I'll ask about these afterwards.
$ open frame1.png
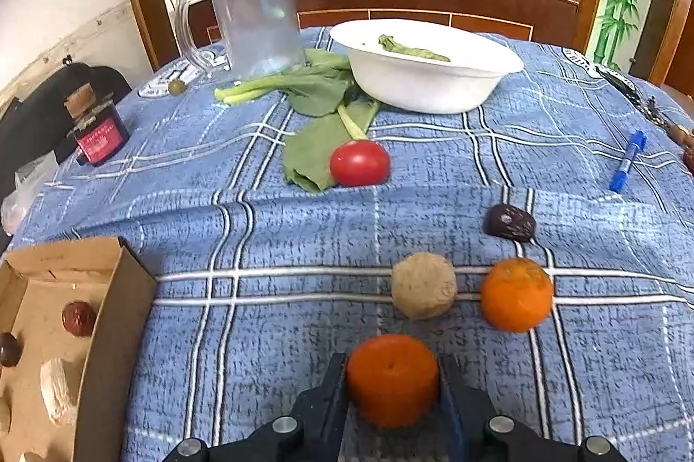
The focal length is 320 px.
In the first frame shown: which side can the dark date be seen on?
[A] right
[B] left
A

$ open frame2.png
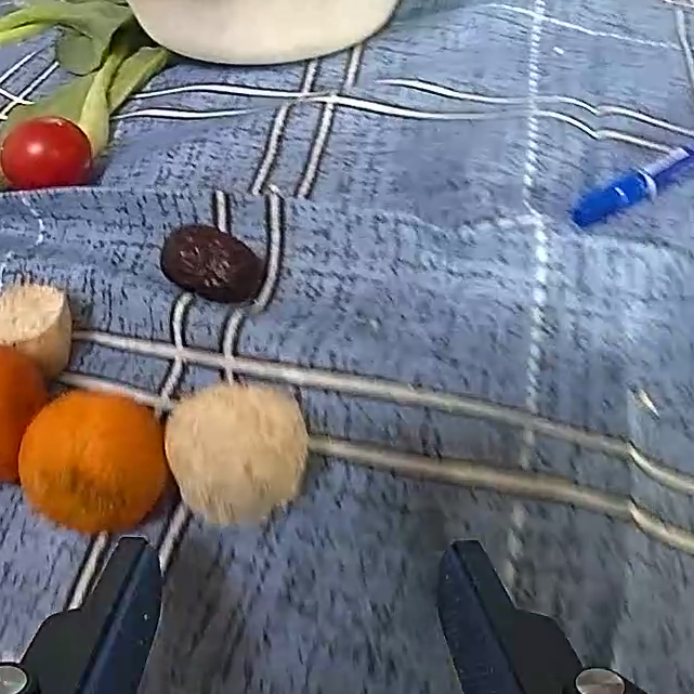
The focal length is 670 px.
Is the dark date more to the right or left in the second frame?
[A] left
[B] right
A

